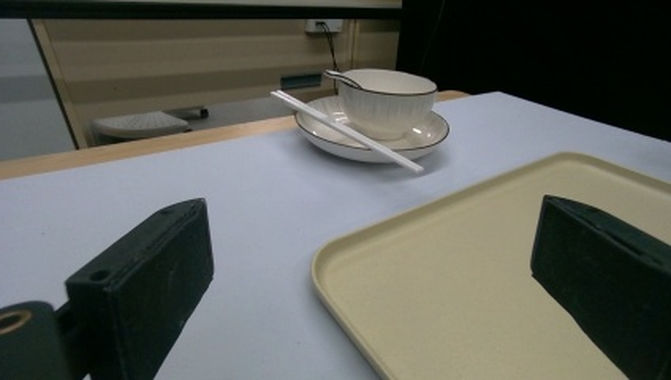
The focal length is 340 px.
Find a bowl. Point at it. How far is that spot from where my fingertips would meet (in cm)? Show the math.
Where the fingertips would meet: pixel (365, 213), depth ≈ 11.4 cm
Bowl: pixel (388, 106), depth ≈ 35.8 cm
Forward = object depth − fingertip depth = 35.8 − 11.4 = 24.4 cm
Right of the fingertips ≈ 4.5 cm
Down from the fingertips ≈ -9.4 cm
Straight-line distance = √(forward² + right² + down²) = √(24.4² + 4.5² + (-9.4)²) = 26.5 cm
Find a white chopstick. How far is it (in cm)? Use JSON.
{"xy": [398, 155], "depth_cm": 31.1}
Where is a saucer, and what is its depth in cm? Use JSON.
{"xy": [326, 141], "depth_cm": 34.4}
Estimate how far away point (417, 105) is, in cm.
36.4
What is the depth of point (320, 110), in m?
0.449
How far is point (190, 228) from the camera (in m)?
0.079
